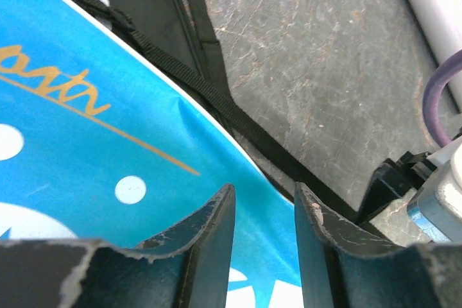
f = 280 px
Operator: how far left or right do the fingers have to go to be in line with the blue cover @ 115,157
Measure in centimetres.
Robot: Laterally, the blue cover @ 115,157 lies away from the gripper tips by 9.1 centimetres left.
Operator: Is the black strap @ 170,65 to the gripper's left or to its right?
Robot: To bring the tool in line with the black strap @ 170,65, nudge it left.
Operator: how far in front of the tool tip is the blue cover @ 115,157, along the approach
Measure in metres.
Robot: Looking down the gripper's axis, the fingertips are behind the blue cover @ 115,157 by 0.026 metres.
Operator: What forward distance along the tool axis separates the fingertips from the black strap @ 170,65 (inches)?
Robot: In the pointing direction, the distance still to close between the jaws and the black strap @ 170,65 is 4.6 inches.
